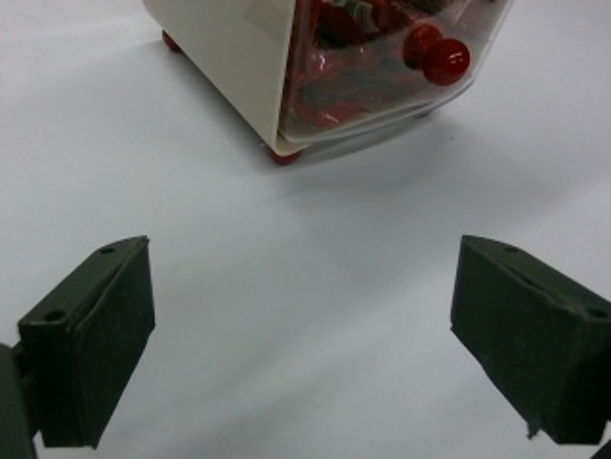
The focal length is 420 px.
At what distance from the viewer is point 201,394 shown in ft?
0.408

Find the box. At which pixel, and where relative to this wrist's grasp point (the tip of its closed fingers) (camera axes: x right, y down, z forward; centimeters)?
(249,65), offset (-2.3, -7.4, 5.2)

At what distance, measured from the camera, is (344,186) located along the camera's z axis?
0.643 feet

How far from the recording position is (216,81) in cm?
19.7

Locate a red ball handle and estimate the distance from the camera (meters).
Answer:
(443, 58), 0.160 meters

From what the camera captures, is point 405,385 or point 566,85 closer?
point 405,385

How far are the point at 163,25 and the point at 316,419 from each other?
0.725 feet

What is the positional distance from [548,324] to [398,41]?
0.128 m

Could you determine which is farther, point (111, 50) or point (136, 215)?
point (111, 50)

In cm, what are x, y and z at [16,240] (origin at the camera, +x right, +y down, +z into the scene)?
(-11.1, 0.4, 14.9)

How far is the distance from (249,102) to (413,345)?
11.7 cm

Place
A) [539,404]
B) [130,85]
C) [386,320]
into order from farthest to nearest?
[130,85] > [386,320] > [539,404]

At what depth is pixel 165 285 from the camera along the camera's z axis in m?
0.147

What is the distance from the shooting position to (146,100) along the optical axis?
21.9 cm

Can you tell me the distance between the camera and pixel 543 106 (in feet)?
0.895

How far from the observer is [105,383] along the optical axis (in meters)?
0.070

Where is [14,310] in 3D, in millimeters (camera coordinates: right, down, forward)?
(-98, 27, 131)

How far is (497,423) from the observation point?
0.440 ft

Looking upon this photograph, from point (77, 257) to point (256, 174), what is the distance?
84 mm
